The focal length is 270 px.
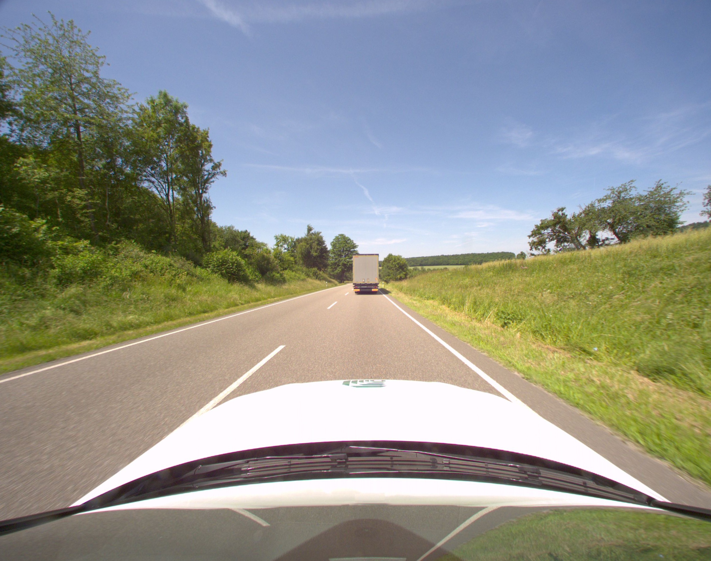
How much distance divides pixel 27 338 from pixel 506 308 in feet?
41.1

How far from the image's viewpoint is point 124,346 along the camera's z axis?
20.6ft

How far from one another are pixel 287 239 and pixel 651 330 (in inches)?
2378

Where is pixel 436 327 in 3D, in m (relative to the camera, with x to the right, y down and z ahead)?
(2.32, 1.48, 8.15)

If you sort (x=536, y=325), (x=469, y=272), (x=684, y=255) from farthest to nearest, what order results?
(x=469, y=272) → (x=684, y=255) → (x=536, y=325)

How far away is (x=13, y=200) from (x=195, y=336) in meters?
17.1

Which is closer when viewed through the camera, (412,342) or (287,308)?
(412,342)

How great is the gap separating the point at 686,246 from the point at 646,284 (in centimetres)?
492

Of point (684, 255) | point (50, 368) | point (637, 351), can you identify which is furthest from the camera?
point (684, 255)

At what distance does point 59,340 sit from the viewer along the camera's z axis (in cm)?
701

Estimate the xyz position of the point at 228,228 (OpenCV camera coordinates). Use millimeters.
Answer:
(-34377, -13000, 69275)

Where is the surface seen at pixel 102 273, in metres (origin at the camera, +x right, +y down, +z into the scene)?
(-11.85, -0.23, 12.22)

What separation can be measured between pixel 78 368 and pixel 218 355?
7.24 feet

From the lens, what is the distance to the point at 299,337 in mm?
7010

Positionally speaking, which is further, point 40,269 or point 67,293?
point 40,269

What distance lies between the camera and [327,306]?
15314 mm

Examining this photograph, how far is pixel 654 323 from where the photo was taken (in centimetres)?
571

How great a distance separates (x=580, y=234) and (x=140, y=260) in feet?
146

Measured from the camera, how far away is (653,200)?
1177 inches

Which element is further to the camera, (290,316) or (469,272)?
(469,272)

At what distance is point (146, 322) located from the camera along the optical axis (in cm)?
1000

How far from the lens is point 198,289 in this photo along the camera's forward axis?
57.5ft

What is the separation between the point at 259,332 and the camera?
306 inches
